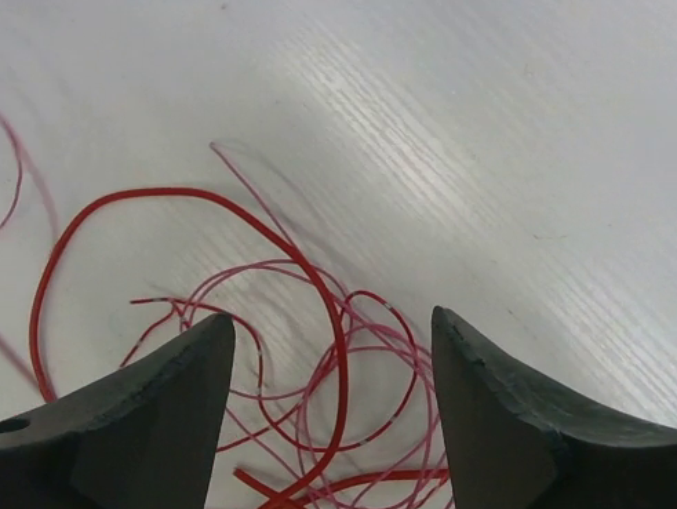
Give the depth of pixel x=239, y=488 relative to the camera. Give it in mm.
214 millimeters
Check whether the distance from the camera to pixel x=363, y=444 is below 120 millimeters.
no
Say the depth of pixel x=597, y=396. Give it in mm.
184 millimeters
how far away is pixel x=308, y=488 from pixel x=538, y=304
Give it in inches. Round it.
4 inches
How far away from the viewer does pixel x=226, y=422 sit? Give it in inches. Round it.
8 inches
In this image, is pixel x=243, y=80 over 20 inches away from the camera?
no
